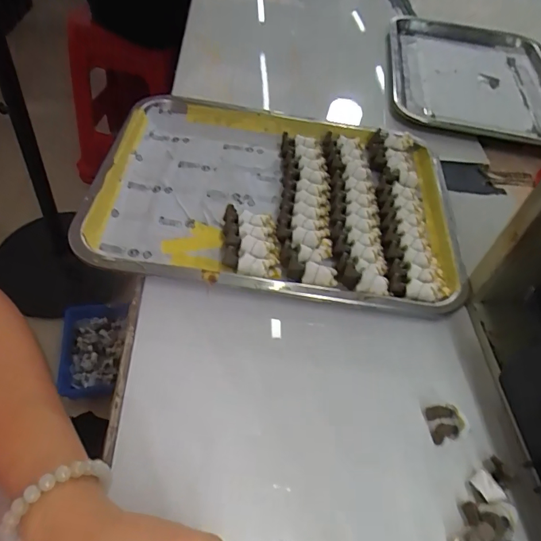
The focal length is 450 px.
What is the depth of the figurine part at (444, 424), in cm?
32.2
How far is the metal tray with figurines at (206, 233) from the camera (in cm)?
45.4
